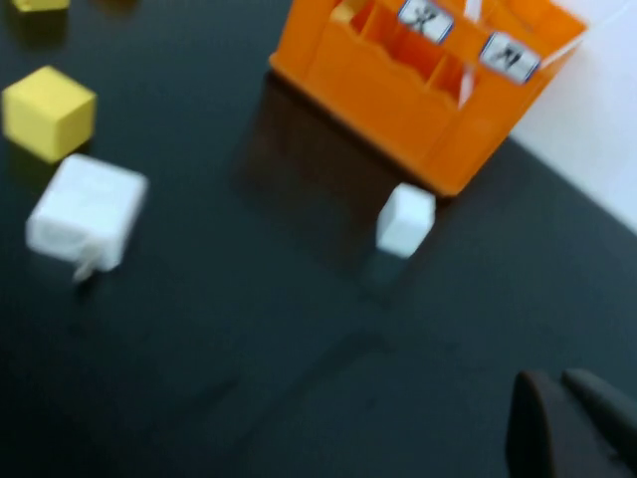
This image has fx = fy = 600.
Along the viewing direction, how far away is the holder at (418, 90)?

447 millimetres

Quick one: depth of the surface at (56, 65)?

413 millimetres

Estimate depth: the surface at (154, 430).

279 millimetres

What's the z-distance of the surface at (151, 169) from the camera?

383 millimetres

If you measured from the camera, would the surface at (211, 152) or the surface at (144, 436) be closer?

The surface at (144, 436)

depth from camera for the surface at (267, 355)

325 millimetres

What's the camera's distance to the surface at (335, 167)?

454 millimetres

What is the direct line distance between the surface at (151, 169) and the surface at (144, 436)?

175 millimetres

